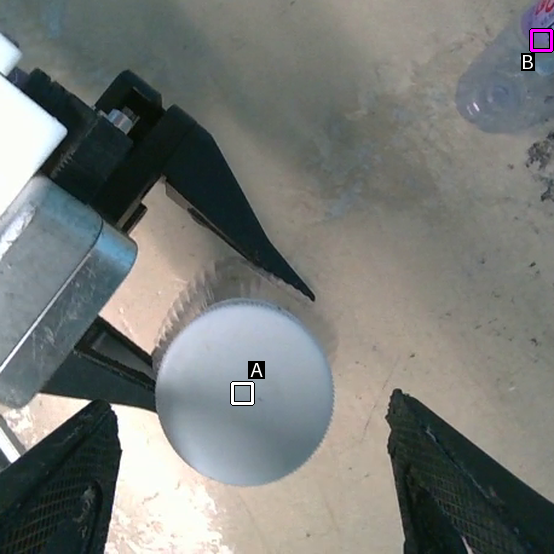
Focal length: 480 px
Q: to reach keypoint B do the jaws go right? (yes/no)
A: Yes
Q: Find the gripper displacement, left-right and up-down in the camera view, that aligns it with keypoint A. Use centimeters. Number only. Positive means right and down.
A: [-0.2, -0.7]
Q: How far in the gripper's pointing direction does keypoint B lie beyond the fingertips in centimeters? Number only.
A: 16.7
